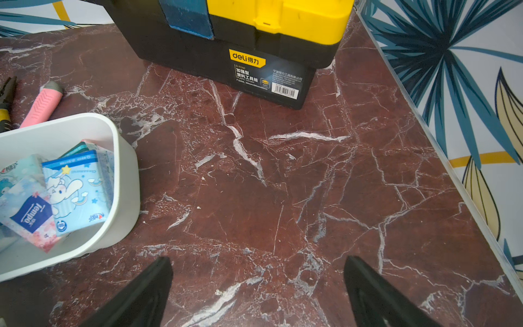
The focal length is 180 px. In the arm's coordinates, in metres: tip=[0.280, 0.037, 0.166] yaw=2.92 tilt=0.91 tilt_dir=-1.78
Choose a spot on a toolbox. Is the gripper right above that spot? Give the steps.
Toolbox: at (258, 45)
Going straight down, the gripper lands at: (258, 259)
Offset right in the image ~ -0.001 m
Offset up in the image ~ 0.216 m
Image right, in the arm's axes = (cos(yaw), sin(yaw)) = (cos(2.92), sin(2.92)) = (-0.976, 0.220)
Image up, in the arm's axes = (-sin(yaw), cos(yaw)) = (-0.220, -0.976)
Move = offset right * image right + offset up * image up = -0.001 * (-0.976, 0.220) + 0.216 * (-0.220, -0.976) = (-0.047, -0.211) m
New position = tip + move = (0.280, 0.037) + (-0.047, -0.211) = (0.233, -0.174) m
Length of the move = sqrt((-0.047)**2 + (-0.211)**2) = 0.216 m
Lined up (within 0.02 m)? 0.216 >= 0.02, so no
